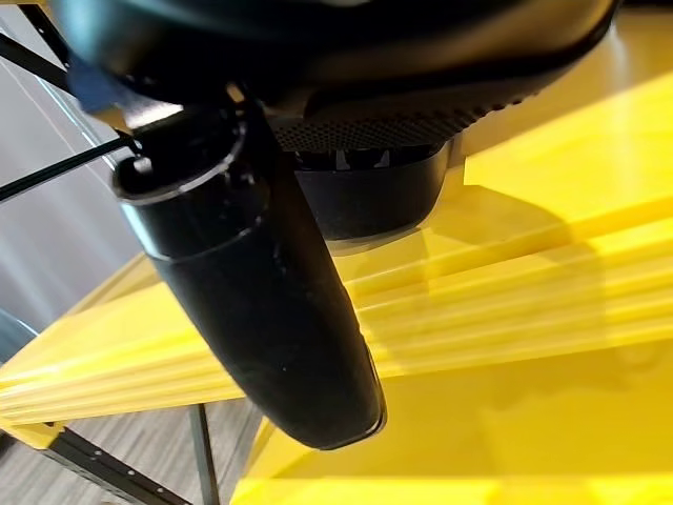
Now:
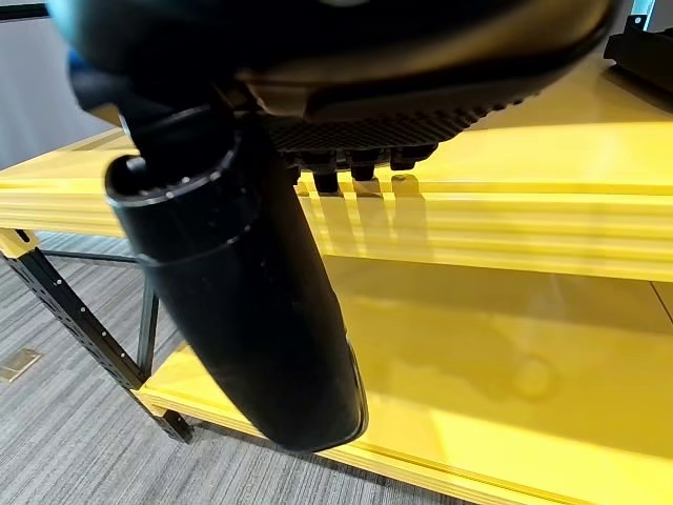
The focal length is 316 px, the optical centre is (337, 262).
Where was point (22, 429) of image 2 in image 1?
out of view
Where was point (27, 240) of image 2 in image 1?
[52, 424]
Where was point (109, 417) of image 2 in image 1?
out of view
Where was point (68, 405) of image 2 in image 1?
out of view
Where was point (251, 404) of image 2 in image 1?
on the gripper
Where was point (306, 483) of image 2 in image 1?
out of view
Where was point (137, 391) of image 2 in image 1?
out of view
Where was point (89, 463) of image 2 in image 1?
out of view
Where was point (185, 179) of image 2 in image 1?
on the gripper
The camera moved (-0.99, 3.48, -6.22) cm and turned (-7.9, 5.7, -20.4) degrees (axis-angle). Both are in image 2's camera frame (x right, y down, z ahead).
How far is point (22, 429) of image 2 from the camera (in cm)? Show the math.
Same point in image 1: out of view, so can't triangulate
Estimated depth ≈ 84.8 cm
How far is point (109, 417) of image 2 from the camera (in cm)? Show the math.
Same point in image 1: out of view, so can't triangulate
Estimated depth ≈ 83.5 cm
